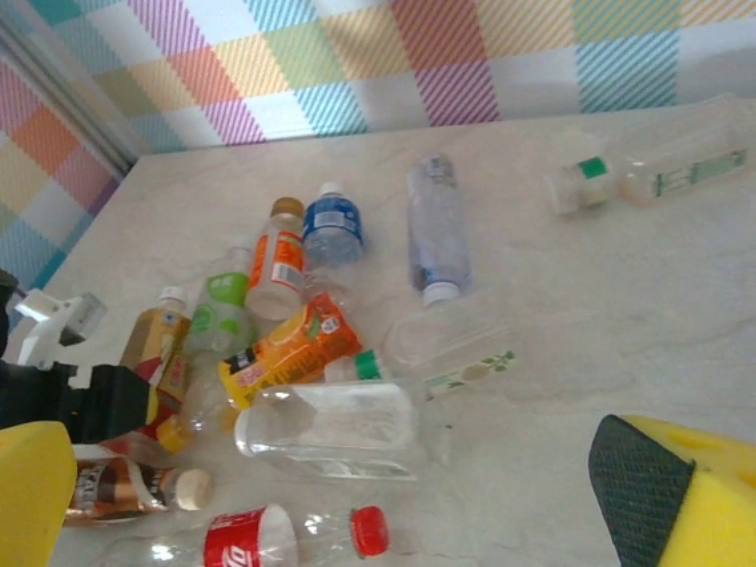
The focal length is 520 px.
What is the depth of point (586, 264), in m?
0.455
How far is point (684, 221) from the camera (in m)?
0.441
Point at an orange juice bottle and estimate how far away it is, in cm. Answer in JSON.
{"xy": [296, 346], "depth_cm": 46.0}
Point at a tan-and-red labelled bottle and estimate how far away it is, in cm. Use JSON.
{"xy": [159, 346], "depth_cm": 53.2}
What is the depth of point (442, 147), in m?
0.626
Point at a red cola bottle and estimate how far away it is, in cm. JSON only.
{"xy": [257, 539], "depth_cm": 35.9}
